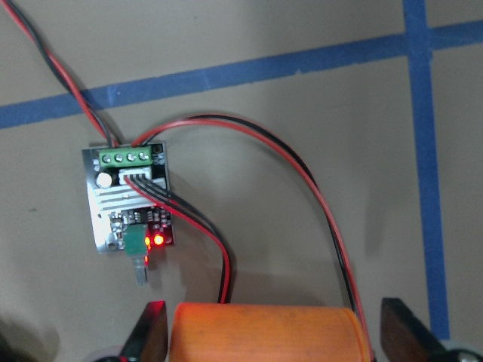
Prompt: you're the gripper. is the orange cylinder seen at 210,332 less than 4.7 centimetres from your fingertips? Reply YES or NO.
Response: YES

